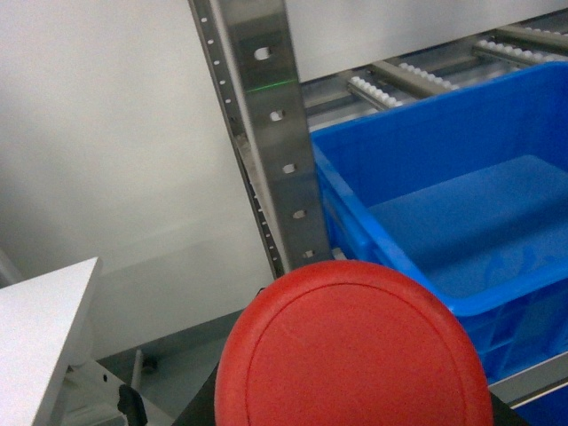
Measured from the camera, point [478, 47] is 1.142 metres away.
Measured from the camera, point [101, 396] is 0.733 metres away.
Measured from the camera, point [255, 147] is 0.295 metres away.
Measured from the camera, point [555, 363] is 0.348 metres away.
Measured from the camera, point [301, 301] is 0.078 metres away.
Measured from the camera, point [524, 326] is 0.298 metres away.
